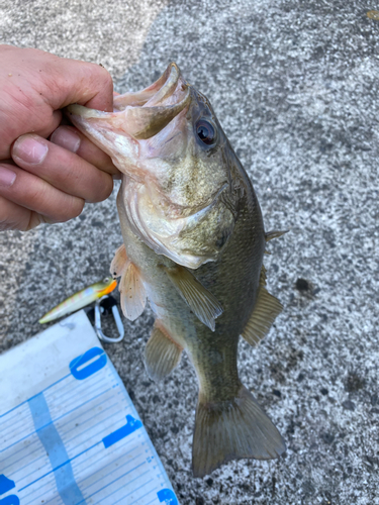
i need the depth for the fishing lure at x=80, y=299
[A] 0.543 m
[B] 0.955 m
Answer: A
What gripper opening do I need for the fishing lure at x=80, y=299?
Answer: 0.018 m
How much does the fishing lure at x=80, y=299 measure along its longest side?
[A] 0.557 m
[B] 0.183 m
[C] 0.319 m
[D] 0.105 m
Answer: D
